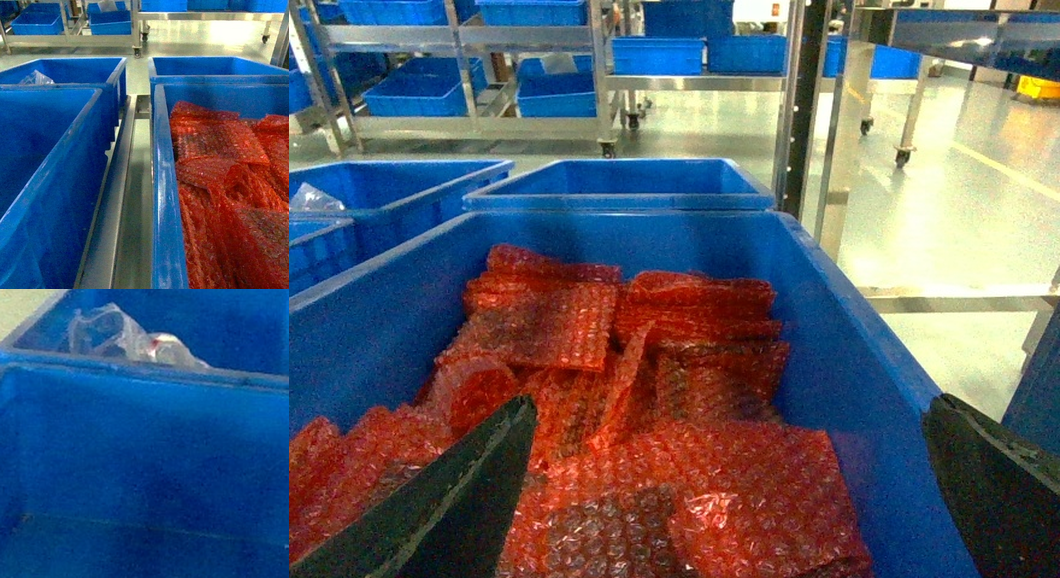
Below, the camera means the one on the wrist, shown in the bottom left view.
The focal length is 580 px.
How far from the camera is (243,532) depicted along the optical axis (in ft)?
1.84

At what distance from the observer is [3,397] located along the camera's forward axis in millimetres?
499

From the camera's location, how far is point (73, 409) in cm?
53.4

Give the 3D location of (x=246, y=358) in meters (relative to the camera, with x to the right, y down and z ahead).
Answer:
(0.165, -0.120, 0.960)

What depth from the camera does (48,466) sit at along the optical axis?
0.56m

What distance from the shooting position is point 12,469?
0.53 m

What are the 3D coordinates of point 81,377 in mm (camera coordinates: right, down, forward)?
(-57, -49, 524)

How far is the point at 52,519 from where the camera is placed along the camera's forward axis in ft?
1.89

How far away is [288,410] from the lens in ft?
1.70

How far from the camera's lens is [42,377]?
0.52 meters

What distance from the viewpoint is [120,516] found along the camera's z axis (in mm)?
572
